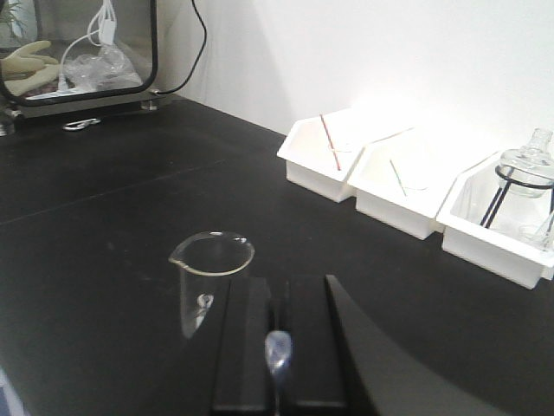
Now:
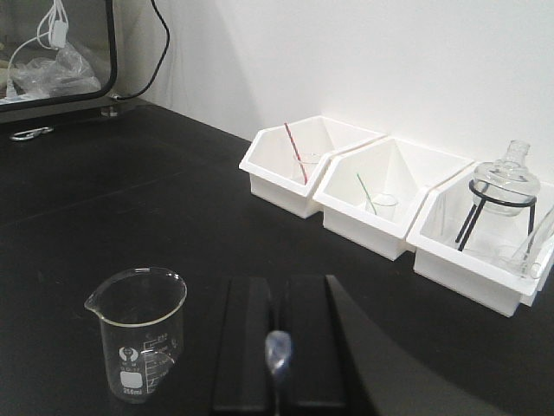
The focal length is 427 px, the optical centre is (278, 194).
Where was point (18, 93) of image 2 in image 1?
[69, 86]
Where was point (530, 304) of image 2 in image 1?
[550, 278]
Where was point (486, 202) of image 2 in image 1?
[512, 184]
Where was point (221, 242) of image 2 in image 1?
[264, 220]
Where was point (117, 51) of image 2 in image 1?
[158, 48]
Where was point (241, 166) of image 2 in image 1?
[279, 154]
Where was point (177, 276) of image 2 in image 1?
[243, 240]
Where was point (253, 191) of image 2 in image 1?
[288, 178]
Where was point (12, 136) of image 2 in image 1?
[65, 126]
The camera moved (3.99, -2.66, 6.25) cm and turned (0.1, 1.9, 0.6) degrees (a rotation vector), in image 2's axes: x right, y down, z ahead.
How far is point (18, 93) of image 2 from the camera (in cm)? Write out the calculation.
Match in image 1: (69, 86)
Lens distortion: small
Without the rotation = (69, 86) rotated by (-0.1, -1.9, -0.6) degrees = (50, 87)
Disparity in x = 50 − 18 = 32 px
Pixels from centre = 50 − 278 = -228 px
Depth = (focal length × move right − pixels from centre × move ahead) / disparity = (427 × 3.99 − (-228) × 6.25) / 32 = (1703.73 − (-1425)) / 32 = 3128.73 / 32 = 97.8 cm
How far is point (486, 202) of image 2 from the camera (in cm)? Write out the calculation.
Match in image 1: (512, 184)
Lens distortion: small
Without the rotation = (512, 184) rotated by (-0.1, -1.9, -0.6) degrees = (494, 183)
Disparity in y = 183 − 202 = -19 px
Pixels from centre = 183 − 194 = -11 px
Depth = (focal length × move down − pixels from centre × move ahead) / disparity = (427 × (-2.66) − (-11) × 6.25) / (-19) = (-1135.82 − (-68.75)) / (-19) = -1067.07 / (-19) = 56.2 cm
